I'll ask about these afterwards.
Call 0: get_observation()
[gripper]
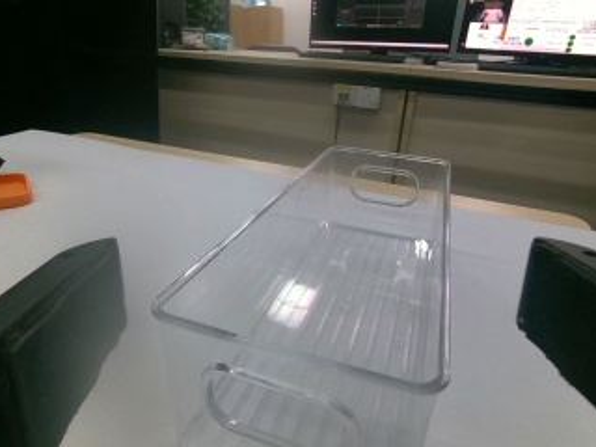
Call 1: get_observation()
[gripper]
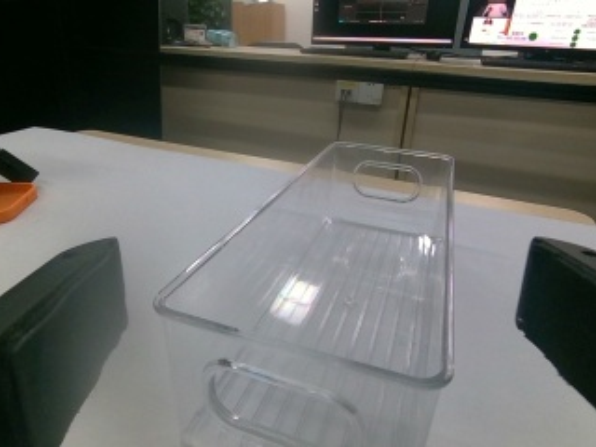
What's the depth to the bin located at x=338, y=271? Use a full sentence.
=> By my estimate, the bin located at x=338, y=271 is 0.30m from the camera.
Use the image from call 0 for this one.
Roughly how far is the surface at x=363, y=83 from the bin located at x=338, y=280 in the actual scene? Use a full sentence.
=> The vector from the surface at x=363, y=83 to the bin located at x=338, y=280 has a length of 0.94m.
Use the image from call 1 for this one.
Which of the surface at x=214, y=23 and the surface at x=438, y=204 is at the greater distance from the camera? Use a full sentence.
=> Of the surface at x=214, y=23 and the surface at x=438, y=204, the more distant from the viewpoint is the surface at x=214, y=23.
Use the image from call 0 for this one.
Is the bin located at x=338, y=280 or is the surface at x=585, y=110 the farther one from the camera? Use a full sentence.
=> Comparing the surface at x=585, y=110 and the bin located at x=338, y=280, the more distant object is the surface at x=585, y=110.
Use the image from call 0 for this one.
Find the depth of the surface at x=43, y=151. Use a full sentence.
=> The surface at x=43, y=151 lies at roughly 0.54m from the camera.
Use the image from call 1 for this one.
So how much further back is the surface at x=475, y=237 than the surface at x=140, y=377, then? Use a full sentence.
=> The depth offset of the surface at x=475, y=237 relative to the surface at x=140, y=377 is 0.16m.
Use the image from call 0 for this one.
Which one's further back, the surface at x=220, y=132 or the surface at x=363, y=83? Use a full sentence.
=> Between the surface at x=220, y=132 and the surface at x=363, y=83, the one lying at greater depth is the surface at x=220, y=132.
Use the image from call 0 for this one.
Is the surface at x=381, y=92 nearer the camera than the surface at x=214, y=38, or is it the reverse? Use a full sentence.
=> The nearer to the camera, of the surface at x=381, y=92 and the surface at x=214, y=38, is the surface at x=381, y=92.
